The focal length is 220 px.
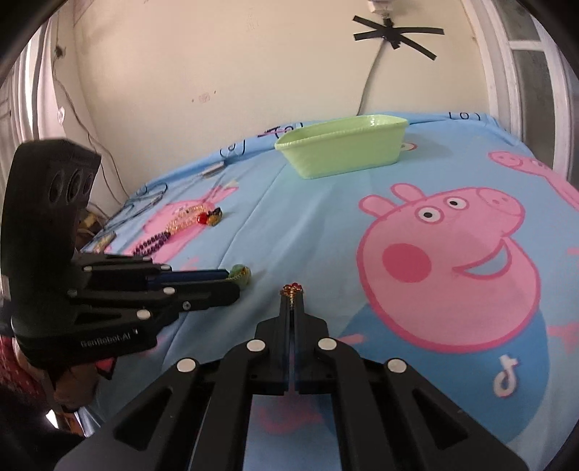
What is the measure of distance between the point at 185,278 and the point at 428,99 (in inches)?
23.00

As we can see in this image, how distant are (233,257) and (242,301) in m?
0.054

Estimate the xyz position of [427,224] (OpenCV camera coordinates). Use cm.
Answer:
(10.2, -1.7, 14.3)

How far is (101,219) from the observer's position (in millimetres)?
644

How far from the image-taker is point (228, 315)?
0.136m

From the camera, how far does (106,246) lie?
1.186 ft

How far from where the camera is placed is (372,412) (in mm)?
45

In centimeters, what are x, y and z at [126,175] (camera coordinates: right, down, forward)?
(-66.0, -28.8, 67.6)

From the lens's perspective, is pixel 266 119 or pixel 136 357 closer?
pixel 136 357

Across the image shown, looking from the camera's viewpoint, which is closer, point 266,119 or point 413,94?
point 413,94

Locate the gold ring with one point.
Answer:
(291,290)

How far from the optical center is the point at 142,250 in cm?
26.6

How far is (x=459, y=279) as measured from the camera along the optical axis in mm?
101

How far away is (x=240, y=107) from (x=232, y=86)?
0.064 metres

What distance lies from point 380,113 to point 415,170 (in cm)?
31.0

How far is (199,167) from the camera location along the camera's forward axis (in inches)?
22.52

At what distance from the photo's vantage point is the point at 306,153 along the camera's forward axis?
0.786 feet

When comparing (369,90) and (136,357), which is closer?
(136,357)
